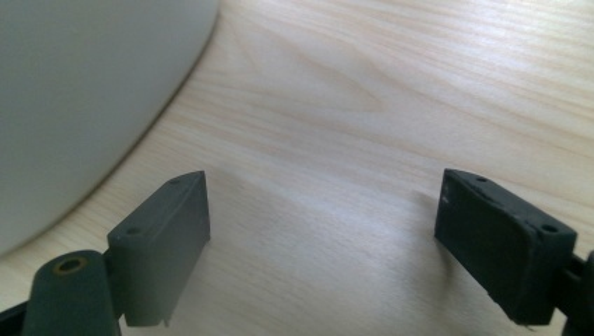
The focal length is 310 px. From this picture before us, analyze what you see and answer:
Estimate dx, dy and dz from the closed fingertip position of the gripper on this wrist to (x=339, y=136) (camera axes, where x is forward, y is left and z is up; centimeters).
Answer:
(1.3, -0.9, 2.2)

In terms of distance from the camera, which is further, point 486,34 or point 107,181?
point 486,34

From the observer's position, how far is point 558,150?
0.393ft

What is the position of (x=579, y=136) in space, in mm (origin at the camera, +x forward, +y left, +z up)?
(122, -114, 13)

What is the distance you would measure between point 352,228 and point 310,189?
0.070ft

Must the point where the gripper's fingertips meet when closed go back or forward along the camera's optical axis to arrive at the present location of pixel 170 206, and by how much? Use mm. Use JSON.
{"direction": "back", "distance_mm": 40}

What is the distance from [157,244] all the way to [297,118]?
8.2 cm

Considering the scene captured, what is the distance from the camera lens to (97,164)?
11.6cm

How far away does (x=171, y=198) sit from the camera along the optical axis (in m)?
0.076

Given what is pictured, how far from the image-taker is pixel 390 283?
4.07 inches

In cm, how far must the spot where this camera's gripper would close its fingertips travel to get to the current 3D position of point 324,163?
1.4

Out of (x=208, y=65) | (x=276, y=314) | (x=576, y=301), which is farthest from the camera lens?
(x=208, y=65)

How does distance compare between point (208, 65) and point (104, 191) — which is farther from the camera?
point (208, 65)

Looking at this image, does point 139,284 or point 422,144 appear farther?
point 422,144

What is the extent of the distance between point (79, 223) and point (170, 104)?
0.060 m

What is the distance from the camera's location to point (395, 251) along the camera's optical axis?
0.107m

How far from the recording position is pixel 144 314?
2.54 inches

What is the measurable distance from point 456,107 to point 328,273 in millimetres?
88

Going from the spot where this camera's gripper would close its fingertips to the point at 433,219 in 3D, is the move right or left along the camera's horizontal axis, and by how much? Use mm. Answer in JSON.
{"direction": "right", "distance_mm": 42}

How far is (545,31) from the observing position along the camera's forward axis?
143mm

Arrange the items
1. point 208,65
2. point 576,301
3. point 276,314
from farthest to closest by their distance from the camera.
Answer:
point 208,65 > point 276,314 > point 576,301

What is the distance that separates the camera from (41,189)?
4.00 inches

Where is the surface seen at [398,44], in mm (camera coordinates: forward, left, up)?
(143, -49, 59)

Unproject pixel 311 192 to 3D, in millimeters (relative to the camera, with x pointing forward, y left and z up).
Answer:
(117, -6, -9)

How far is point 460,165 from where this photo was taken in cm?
11.9

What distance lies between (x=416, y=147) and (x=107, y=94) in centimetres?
11.7

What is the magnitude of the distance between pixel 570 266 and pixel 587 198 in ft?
0.239
